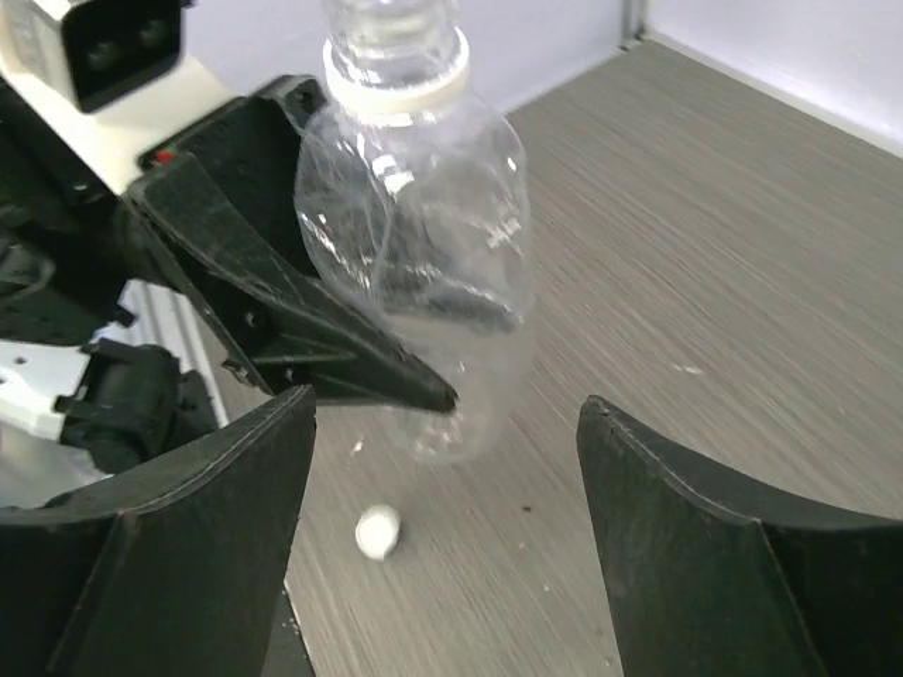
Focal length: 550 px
**Question:** Along the gripper's forward direction, how far do the fingertips have left to the bottle?
**Answer:** Something like 2.6 centimetres.

**Question:** Tell me the sideways offset of the bottle relative to the end effector.
**Answer:** Estimate: 0.7 centimetres to the left.

